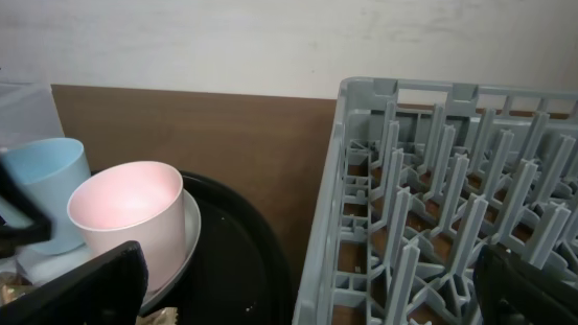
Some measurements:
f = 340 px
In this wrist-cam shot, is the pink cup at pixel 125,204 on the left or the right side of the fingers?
left
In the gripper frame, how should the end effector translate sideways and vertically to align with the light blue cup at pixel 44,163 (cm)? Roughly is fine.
24 left, 8 down
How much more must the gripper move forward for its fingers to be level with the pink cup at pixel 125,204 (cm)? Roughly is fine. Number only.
15
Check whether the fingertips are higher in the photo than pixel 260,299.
yes
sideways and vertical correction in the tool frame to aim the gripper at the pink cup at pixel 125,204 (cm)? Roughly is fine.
15 left, 9 down
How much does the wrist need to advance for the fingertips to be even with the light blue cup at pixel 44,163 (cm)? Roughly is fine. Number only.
19
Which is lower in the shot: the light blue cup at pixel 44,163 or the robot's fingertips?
the robot's fingertips
